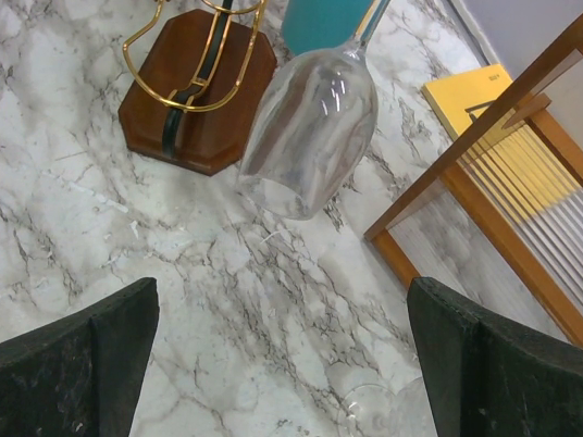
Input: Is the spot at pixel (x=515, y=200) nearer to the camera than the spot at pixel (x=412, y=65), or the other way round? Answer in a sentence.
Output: The spot at pixel (x=515, y=200) is closest.
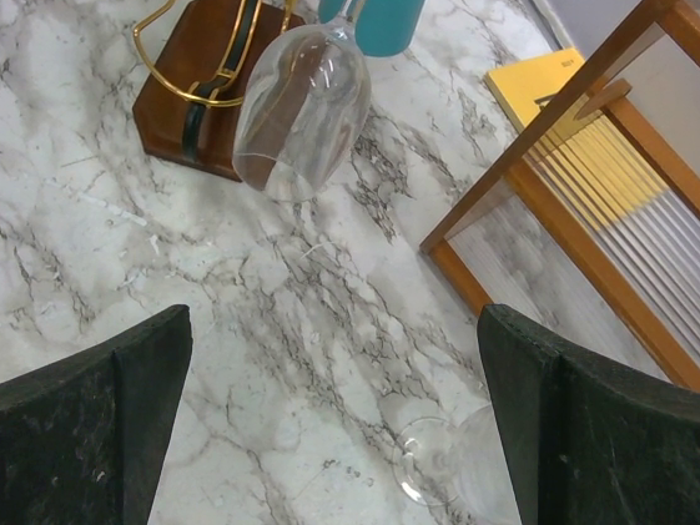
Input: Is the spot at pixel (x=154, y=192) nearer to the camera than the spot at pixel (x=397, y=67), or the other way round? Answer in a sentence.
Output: The spot at pixel (x=154, y=192) is closest.
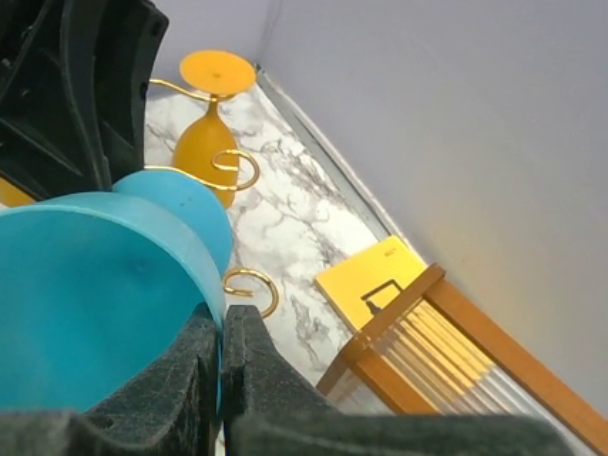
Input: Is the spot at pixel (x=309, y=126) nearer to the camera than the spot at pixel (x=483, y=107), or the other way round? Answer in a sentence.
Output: The spot at pixel (x=483, y=107) is closest.
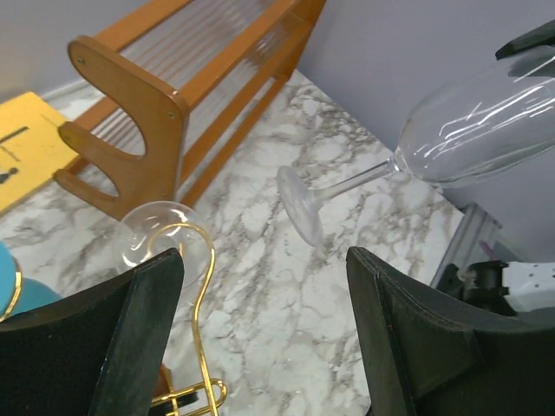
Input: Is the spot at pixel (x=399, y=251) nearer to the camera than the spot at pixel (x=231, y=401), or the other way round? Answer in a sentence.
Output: The spot at pixel (x=231, y=401) is closest.
